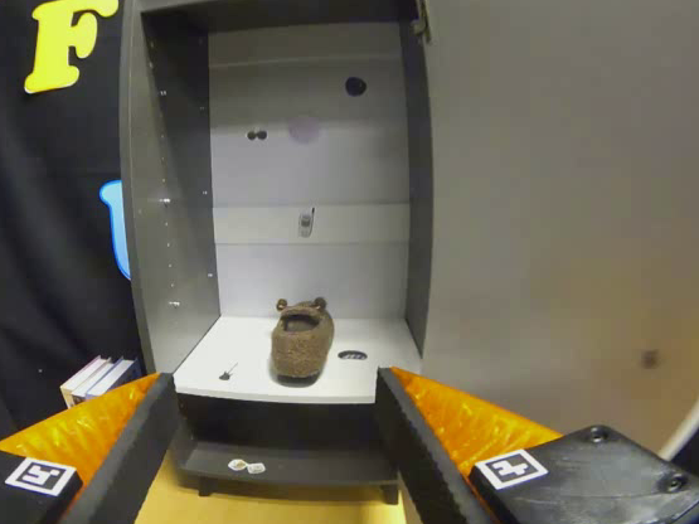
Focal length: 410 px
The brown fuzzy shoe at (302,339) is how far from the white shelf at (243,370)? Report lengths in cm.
It's about 10.4 cm.
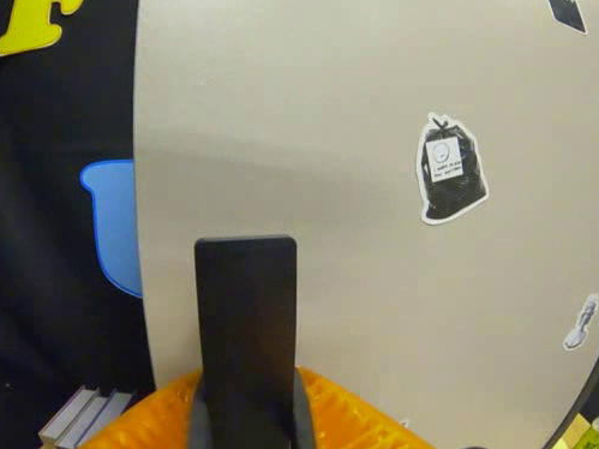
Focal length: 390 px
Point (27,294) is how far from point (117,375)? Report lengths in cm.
It's about 26.3 cm.
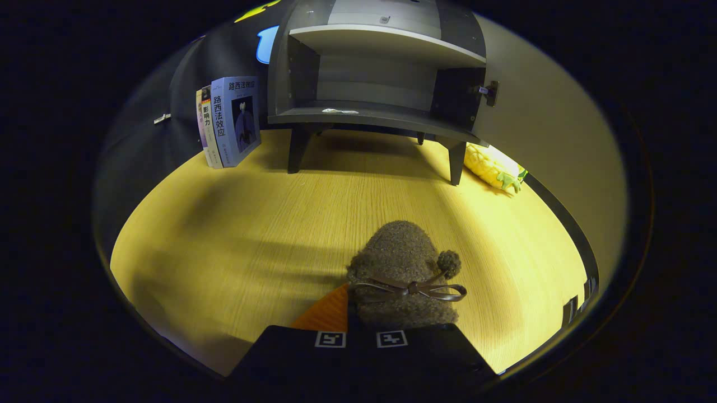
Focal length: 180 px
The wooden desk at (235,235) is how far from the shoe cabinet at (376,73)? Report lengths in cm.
It's about 52.9 cm.
